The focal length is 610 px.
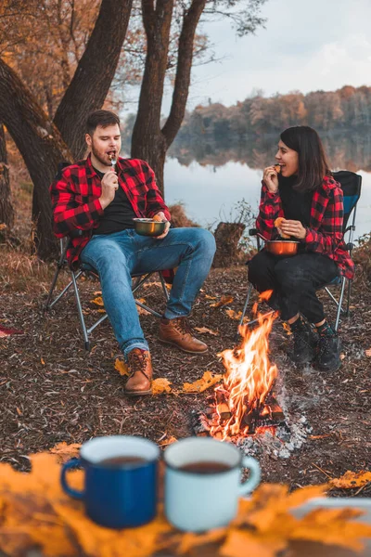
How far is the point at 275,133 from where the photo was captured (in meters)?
48.1

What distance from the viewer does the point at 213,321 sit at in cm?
402

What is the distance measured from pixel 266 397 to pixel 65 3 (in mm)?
9185

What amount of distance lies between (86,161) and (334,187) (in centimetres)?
146

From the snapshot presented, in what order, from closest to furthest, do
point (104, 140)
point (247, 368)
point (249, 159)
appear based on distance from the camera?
point (247, 368) < point (104, 140) < point (249, 159)

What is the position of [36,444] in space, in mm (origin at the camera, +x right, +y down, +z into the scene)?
(-619, 688, 2533)

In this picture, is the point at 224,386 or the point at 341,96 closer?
the point at 224,386

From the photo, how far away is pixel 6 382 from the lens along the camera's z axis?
306 centimetres

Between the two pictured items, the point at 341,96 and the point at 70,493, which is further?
the point at 341,96

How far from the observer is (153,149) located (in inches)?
292

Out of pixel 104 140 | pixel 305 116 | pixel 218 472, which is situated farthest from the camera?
pixel 305 116

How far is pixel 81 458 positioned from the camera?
3.09 ft

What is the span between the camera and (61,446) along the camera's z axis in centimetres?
246

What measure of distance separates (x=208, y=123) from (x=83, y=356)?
48135 mm

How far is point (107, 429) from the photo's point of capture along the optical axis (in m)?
2.66

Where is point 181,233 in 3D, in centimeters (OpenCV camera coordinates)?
(-2, -26, 352)

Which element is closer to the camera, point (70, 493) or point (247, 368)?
point (70, 493)

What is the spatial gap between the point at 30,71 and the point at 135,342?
1028 centimetres

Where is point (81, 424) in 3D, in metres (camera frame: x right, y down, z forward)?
(-0.46, 0.65, 2.70)

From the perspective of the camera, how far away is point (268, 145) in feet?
129

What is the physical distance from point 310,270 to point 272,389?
0.72m

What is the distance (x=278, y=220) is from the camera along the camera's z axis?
339 centimetres

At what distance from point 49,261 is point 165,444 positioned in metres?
3.55
